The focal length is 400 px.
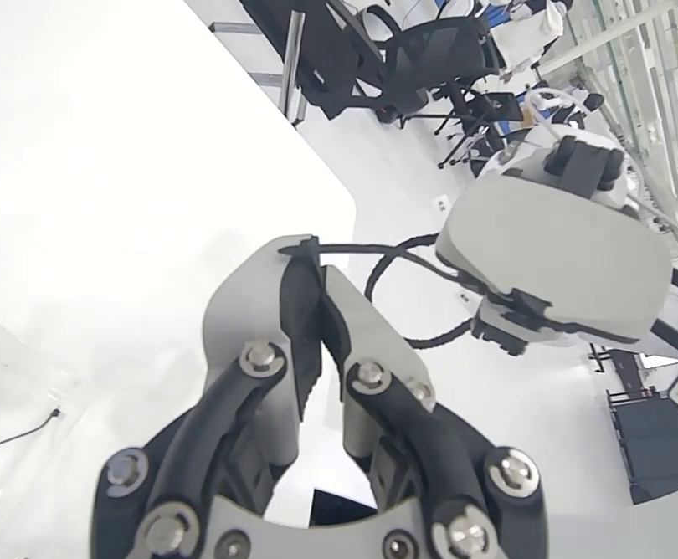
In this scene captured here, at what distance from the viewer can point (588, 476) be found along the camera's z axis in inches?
148.96

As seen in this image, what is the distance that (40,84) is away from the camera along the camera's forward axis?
308 millimetres

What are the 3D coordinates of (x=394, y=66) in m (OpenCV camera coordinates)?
(0.184, -0.704, 1.300)

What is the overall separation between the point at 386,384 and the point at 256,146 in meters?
0.498

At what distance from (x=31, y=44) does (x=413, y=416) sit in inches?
16.79

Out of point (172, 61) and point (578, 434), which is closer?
point (172, 61)

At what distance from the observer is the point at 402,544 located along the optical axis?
0.207ft

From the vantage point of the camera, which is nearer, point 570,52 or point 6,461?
point 6,461

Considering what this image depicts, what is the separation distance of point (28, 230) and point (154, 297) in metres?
0.107

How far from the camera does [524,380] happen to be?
349.4cm

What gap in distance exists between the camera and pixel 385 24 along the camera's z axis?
2527mm

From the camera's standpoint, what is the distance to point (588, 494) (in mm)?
3663

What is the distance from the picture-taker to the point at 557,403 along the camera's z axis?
384.5cm

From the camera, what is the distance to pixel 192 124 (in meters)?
0.441

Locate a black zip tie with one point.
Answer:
(54, 413)

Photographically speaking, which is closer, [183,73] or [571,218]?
[571,218]

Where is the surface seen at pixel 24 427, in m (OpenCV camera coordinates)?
(-0.199, 0.094, 0.237)

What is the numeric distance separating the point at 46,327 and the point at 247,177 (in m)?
0.290
